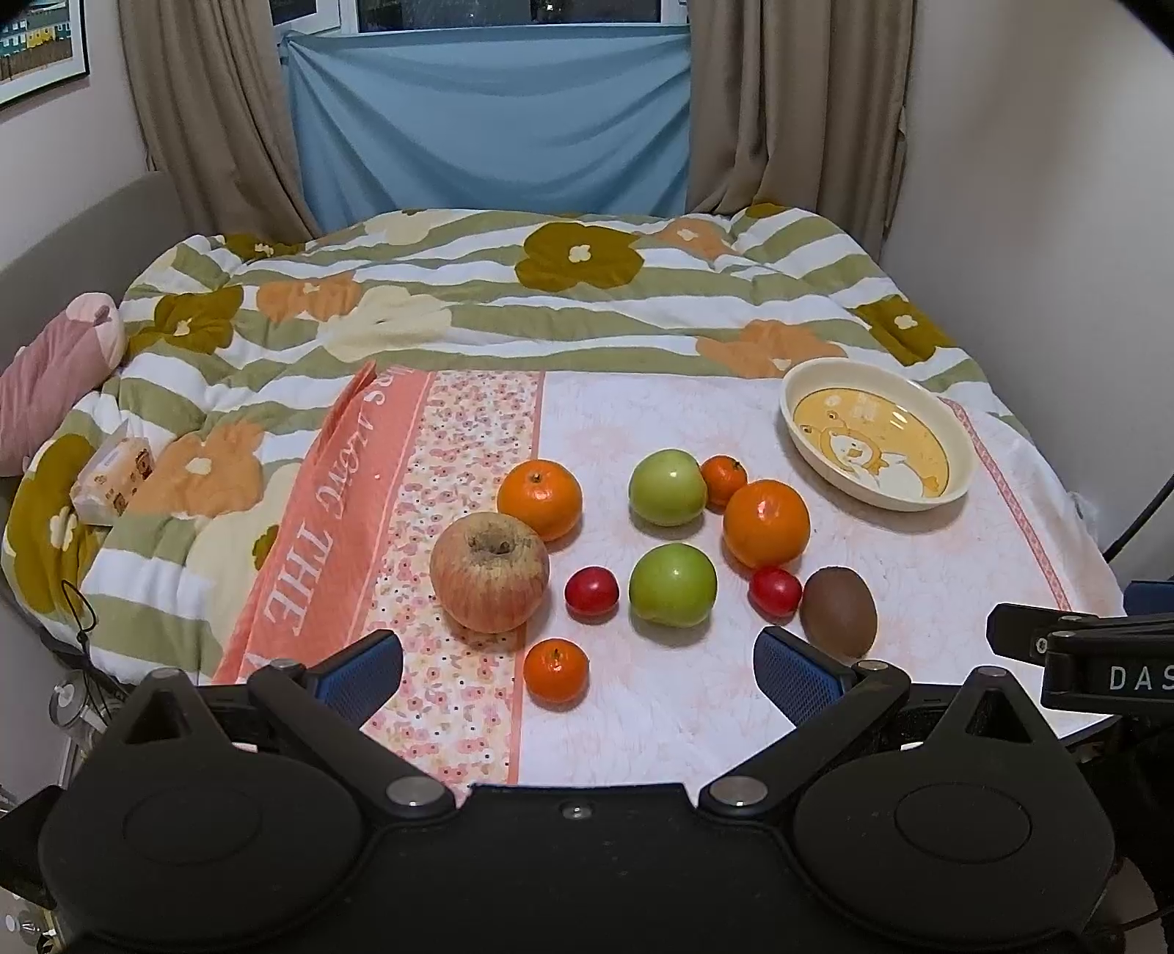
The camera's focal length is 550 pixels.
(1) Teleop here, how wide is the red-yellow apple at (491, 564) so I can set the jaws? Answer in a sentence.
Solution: The width across the red-yellow apple at (491, 564) works out to 68 mm.
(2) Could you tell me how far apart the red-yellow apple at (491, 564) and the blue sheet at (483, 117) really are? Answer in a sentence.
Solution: The real-world distance between the red-yellow apple at (491, 564) and the blue sheet at (483, 117) is approximately 1491 mm.
